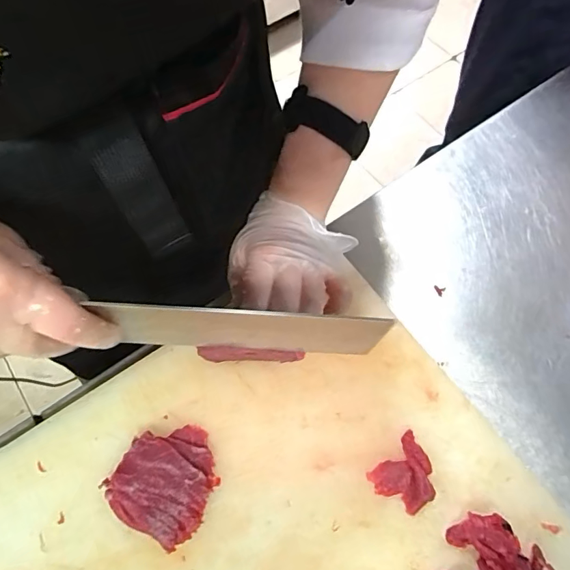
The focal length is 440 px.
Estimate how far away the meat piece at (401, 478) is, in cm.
29.8
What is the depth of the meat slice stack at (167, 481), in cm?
29.8
